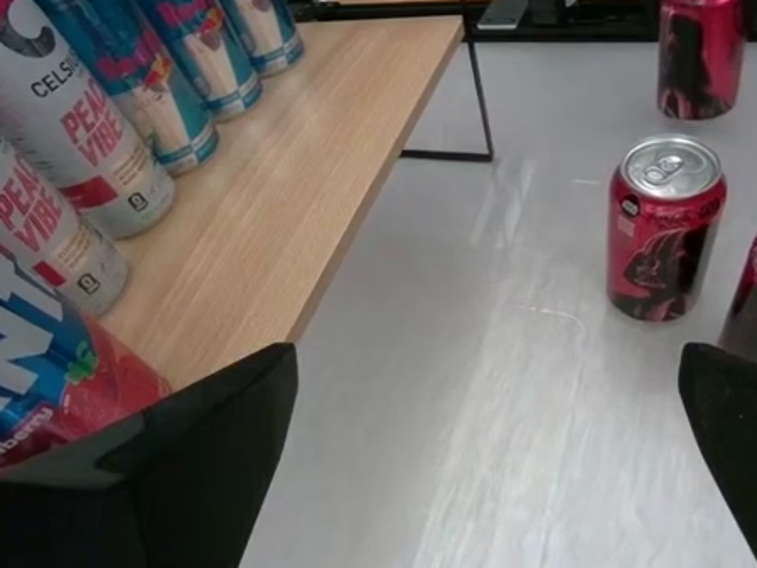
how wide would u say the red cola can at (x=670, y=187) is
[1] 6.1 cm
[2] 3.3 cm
[1]
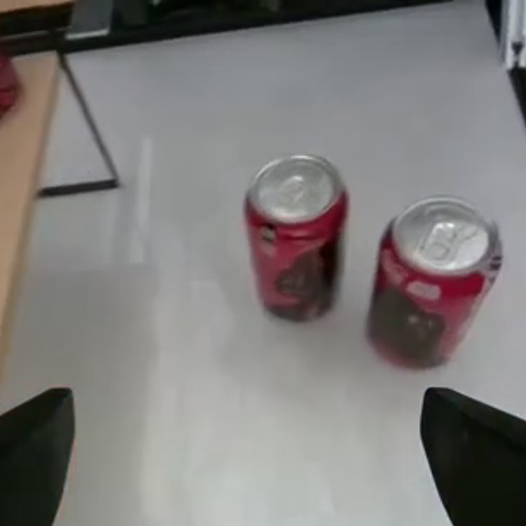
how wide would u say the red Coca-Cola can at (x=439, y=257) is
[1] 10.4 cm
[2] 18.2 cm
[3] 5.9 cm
[3]
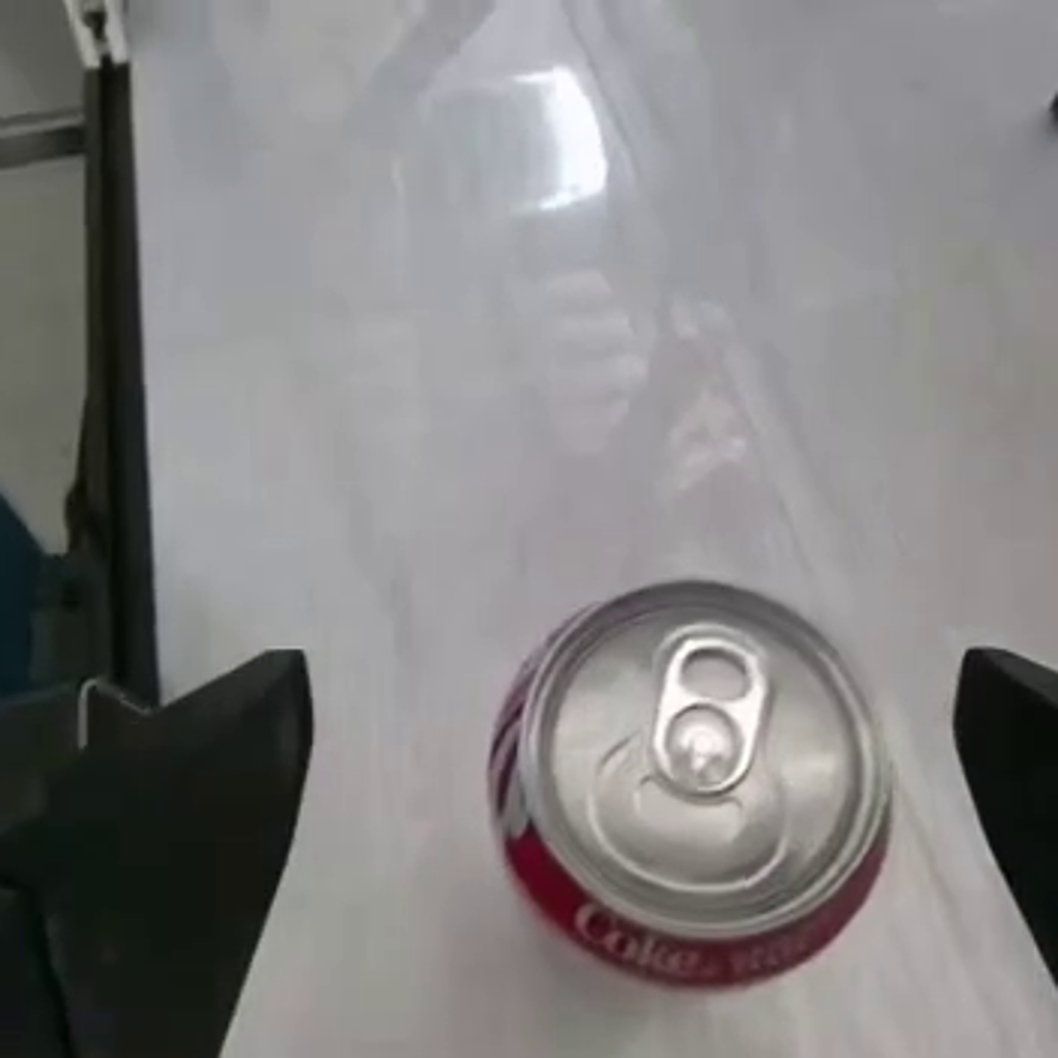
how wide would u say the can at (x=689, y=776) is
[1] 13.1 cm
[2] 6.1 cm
[2]
